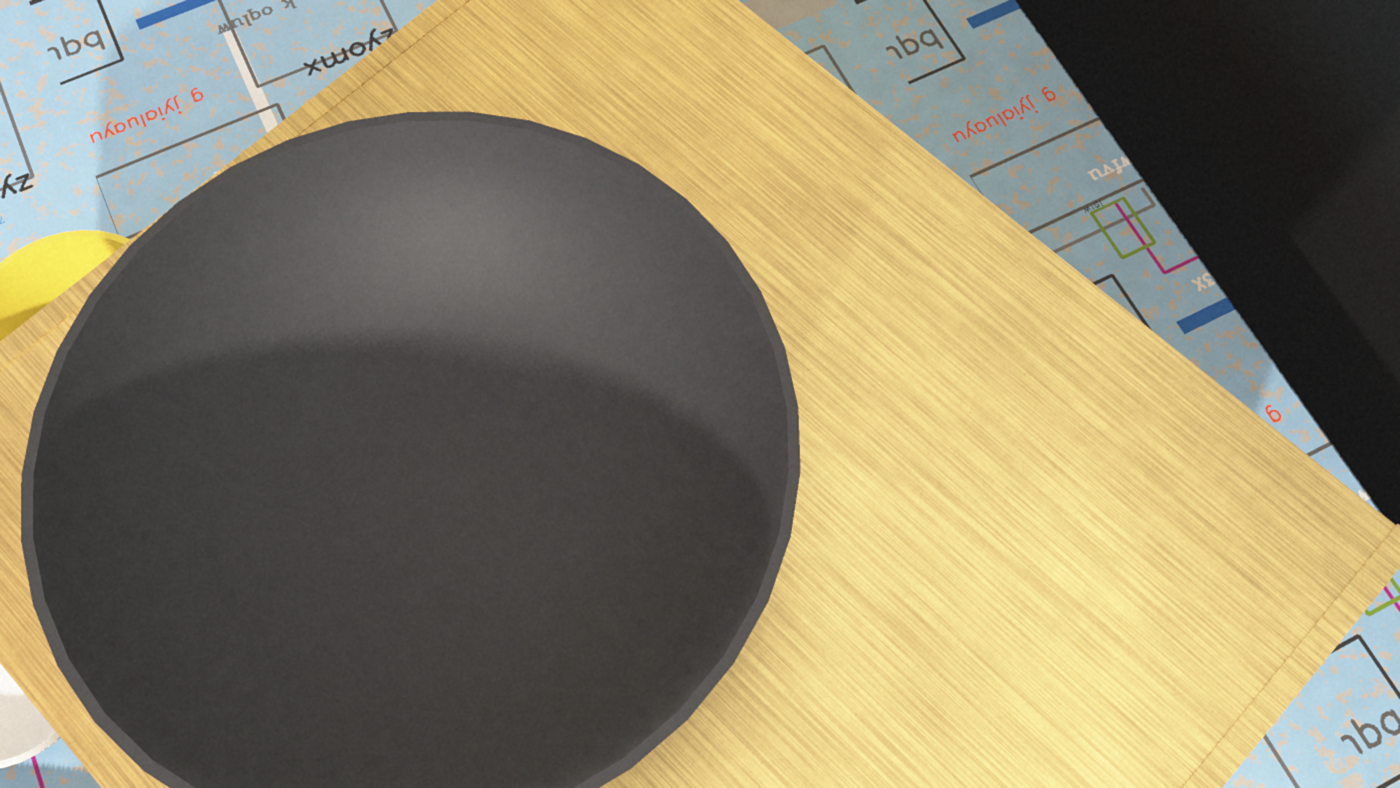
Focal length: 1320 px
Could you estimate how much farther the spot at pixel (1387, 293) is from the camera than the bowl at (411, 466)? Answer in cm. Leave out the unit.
31.0
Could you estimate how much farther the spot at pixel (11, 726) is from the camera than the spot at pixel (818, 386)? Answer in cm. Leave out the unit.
18.9
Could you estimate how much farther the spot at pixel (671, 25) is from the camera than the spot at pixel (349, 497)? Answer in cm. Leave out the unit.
6.6
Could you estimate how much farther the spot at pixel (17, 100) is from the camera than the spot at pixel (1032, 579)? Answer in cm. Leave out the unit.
33.8
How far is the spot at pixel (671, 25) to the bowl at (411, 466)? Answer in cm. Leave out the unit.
18.0
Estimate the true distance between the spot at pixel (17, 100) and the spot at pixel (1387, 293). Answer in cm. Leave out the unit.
75.2
